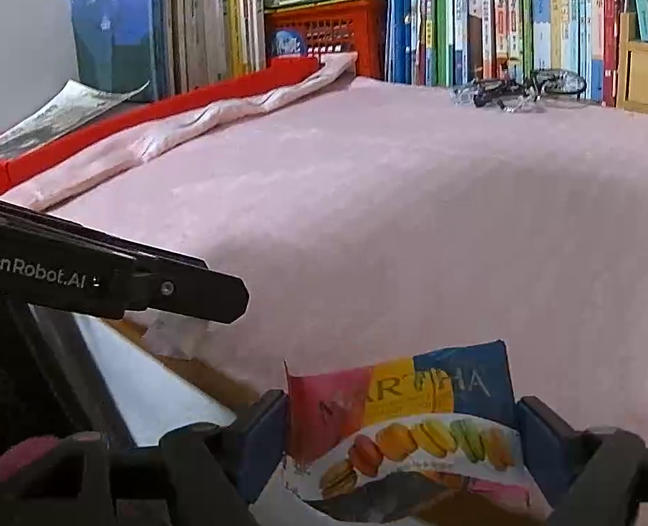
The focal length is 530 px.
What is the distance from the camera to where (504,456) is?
115 millimetres

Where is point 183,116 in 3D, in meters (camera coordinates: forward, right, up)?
(0.617, -0.174, 0.177)

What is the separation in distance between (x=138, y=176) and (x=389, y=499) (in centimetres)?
48.1

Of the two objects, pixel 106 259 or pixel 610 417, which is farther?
pixel 610 417

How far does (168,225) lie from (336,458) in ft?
1.043

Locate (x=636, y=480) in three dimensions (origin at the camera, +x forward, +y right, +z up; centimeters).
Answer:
(6.9, 4.8, -3.5)

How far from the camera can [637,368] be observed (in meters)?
0.199

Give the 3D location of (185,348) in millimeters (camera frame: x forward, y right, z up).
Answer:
(267, -72, -43)

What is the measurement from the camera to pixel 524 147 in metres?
0.464

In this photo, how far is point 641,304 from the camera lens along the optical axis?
0.235 m

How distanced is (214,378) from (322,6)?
721 millimetres

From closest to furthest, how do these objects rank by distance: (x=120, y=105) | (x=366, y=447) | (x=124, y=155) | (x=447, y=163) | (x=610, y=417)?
(x=366, y=447), (x=610, y=417), (x=447, y=163), (x=124, y=155), (x=120, y=105)

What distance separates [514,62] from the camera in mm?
713

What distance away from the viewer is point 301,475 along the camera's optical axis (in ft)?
0.397

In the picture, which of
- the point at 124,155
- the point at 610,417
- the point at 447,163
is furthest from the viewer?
the point at 124,155

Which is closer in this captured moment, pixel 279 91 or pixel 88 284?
pixel 88 284

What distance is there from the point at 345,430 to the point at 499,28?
73.6cm

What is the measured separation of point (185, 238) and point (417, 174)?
18.8 centimetres

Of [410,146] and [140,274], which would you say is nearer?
[140,274]

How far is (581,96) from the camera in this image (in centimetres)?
65.5

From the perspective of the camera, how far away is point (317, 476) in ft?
0.394

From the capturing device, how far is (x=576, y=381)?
20.1 cm

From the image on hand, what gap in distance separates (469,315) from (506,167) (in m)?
0.210
